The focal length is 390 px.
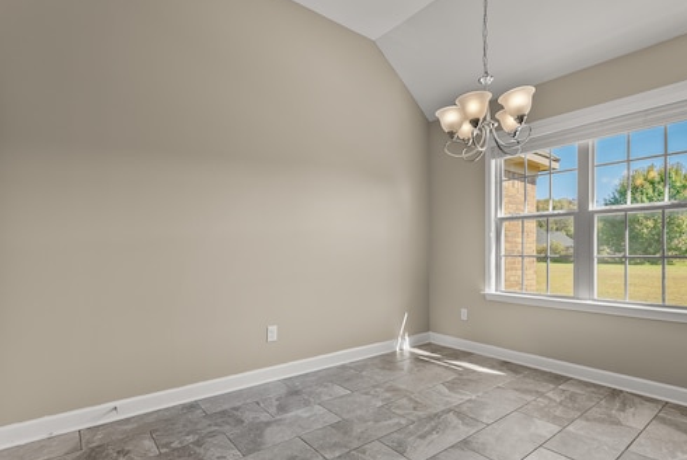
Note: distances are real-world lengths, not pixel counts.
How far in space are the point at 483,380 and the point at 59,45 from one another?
3657 millimetres

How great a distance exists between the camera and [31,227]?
7.83ft

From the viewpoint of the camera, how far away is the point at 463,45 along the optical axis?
11.3ft

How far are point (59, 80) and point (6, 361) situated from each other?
1.62m

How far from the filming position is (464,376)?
3.12 metres

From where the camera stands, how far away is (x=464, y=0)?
310 cm

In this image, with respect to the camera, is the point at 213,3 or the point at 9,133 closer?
the point at 9,133

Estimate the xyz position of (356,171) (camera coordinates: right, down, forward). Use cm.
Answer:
(15, -56, 377)

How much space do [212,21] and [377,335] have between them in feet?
9.92

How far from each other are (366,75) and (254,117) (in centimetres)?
133

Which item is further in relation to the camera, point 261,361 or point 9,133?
point 261,361

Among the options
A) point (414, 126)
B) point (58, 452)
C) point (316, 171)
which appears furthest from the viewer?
point (414, 126)

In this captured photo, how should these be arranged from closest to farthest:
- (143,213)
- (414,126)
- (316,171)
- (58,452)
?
1. (58,452)
2. (143,213)
3. (316,171)
4. (414,126)

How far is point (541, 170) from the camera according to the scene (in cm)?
342

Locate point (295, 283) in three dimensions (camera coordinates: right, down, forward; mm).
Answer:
(-397, 467, 3331)

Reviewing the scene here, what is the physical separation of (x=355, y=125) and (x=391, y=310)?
1.90m

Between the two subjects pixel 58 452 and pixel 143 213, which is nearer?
pixel 58 452

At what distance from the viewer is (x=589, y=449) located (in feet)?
6.29

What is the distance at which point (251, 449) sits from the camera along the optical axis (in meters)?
2.11

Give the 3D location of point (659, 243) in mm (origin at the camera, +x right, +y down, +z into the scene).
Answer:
(2364, 99, 2656)

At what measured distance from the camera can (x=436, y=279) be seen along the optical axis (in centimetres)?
425

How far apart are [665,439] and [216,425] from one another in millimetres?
2631

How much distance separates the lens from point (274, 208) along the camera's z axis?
10.6 ft
